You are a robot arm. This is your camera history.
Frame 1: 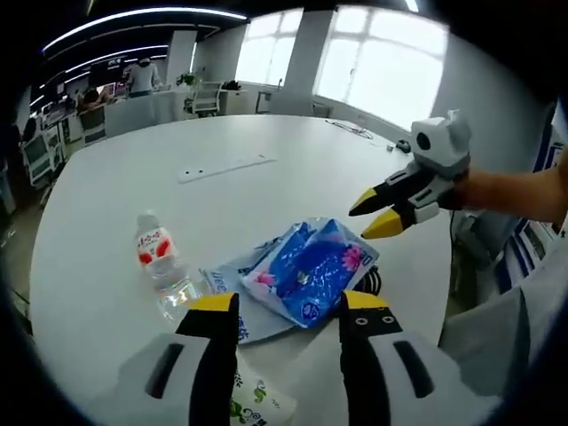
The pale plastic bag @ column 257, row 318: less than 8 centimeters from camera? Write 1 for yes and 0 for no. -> 0
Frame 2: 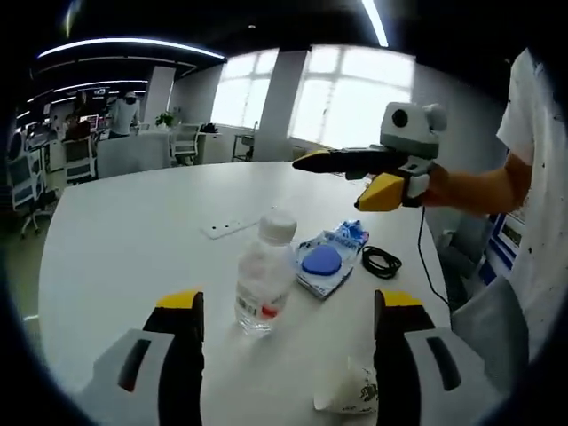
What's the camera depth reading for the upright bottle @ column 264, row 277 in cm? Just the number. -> 16.0
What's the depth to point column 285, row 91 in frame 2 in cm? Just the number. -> 269.0
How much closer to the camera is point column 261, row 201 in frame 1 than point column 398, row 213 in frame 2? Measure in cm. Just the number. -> 56.4
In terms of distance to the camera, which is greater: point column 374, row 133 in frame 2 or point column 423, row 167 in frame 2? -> point column 374, row 133 in frame 2
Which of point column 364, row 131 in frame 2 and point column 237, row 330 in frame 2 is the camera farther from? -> point column 364, row 131 in frame 2
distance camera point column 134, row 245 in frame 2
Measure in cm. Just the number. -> 28.2
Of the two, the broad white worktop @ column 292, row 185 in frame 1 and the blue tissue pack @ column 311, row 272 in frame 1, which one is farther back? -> broad white worktop
